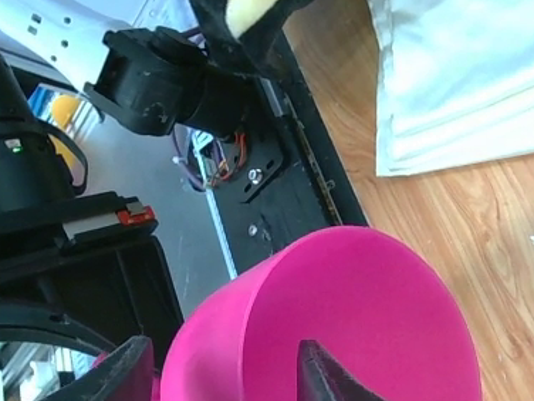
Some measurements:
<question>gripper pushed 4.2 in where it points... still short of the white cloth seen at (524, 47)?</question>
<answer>yes</answer>
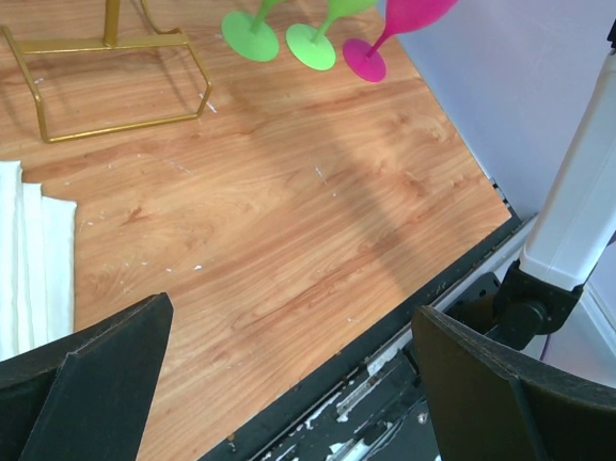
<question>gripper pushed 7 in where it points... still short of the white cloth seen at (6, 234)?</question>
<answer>no</answer>
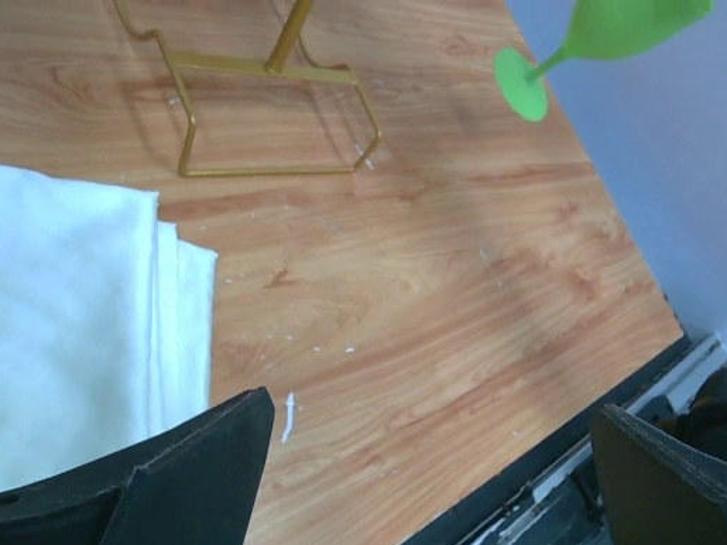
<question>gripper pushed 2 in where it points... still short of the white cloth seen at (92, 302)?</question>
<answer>yes</answer>
